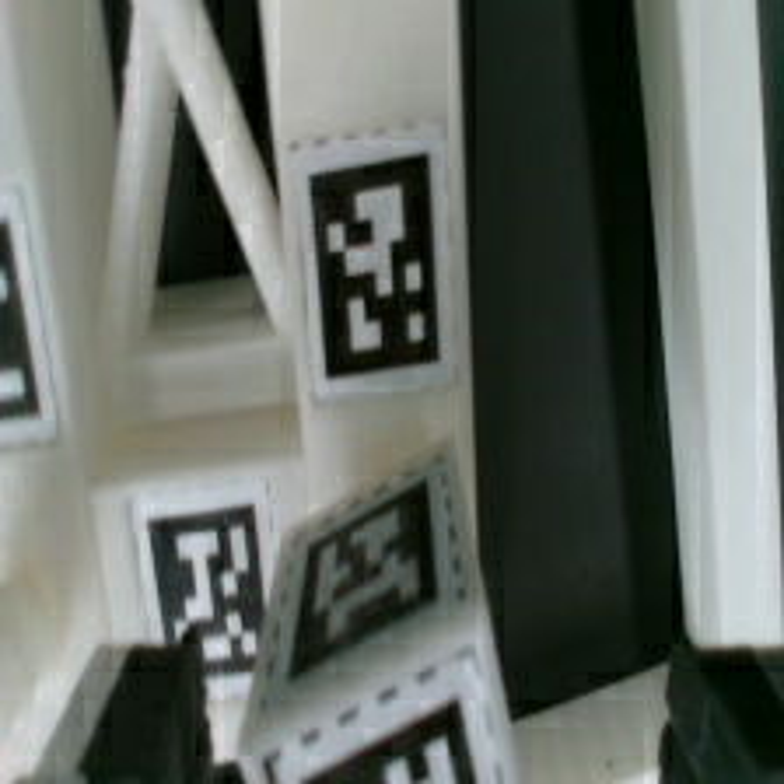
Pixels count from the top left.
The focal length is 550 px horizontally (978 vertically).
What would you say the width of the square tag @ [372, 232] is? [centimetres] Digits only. 2.4
